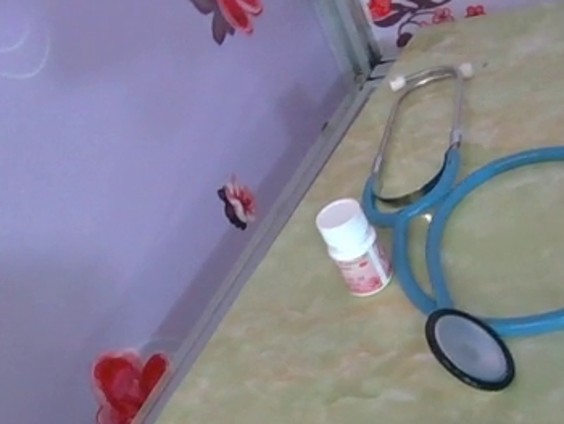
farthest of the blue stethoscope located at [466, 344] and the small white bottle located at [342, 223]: The small white bottle
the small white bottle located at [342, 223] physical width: 1.0 inches
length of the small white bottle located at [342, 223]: 2.2 inches
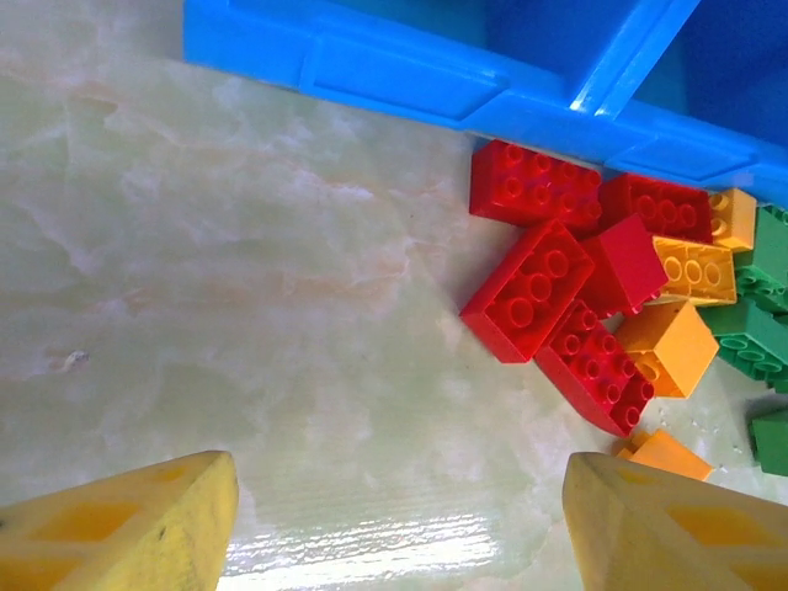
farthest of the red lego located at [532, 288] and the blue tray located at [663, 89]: The blue tray
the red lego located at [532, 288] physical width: 1.4 inches
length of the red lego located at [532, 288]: 2.6 inches
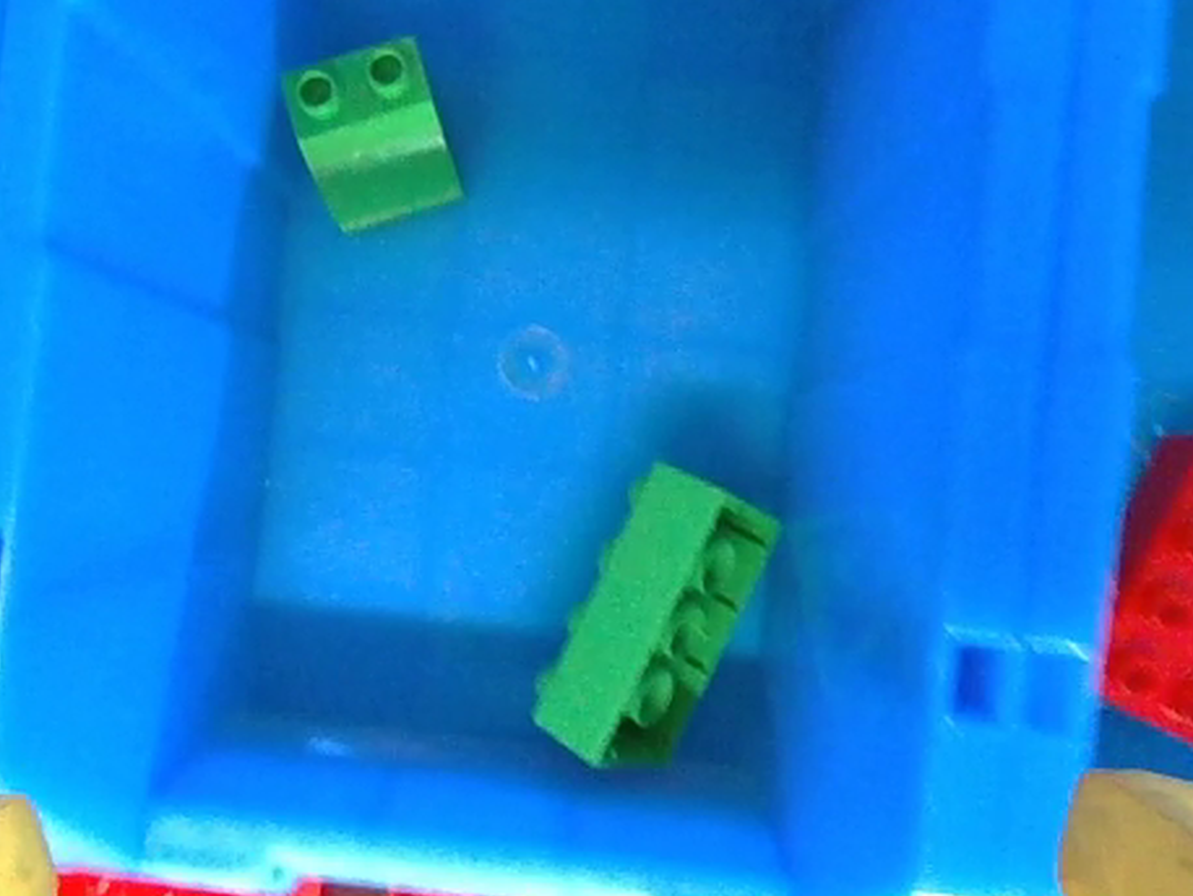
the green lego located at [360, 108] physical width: 1.2 inches
